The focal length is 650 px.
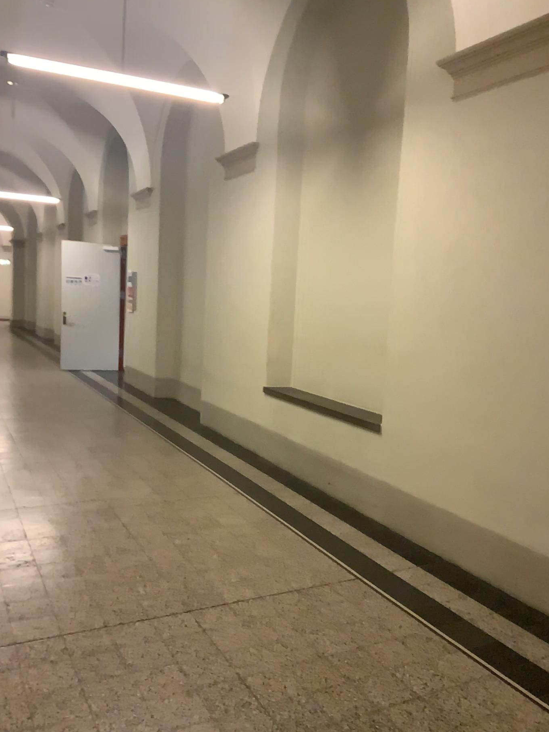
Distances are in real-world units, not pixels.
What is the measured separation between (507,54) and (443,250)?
1136 mm

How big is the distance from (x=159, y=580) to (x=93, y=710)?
107 centimetres

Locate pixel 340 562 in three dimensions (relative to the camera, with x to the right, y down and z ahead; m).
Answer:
(0.39, 1.16, 3.86)

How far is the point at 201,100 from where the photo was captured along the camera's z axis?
466 cm

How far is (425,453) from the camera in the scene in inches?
166

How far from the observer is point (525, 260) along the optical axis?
11.3ft

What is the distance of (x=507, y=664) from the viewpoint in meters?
2.84

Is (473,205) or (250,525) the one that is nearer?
(473,205)

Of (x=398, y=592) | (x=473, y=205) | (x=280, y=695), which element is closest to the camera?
(x=280, y=695)

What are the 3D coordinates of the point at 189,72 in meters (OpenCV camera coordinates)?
(-0.64, -2.21, 4.83)

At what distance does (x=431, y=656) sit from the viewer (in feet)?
9.45

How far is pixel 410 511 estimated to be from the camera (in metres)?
4.40

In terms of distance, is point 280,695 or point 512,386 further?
point 512,386

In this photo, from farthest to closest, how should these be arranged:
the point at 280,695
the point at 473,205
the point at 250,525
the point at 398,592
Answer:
the point at 250,525
the point at 473,205
the point at 398,592
the point at 280,695

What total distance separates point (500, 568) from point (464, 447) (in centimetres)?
70

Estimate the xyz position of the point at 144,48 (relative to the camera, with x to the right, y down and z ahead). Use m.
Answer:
(-0.93, -2.27, 4.58)

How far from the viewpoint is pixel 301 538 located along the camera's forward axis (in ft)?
13.8

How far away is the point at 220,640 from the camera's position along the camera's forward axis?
2909 millimetres

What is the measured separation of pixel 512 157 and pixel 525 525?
2.00 m

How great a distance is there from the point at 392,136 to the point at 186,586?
309 cm

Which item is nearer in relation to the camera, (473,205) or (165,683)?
(165,683)

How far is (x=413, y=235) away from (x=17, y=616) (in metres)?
3.19

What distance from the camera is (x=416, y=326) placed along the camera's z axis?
4295 mm
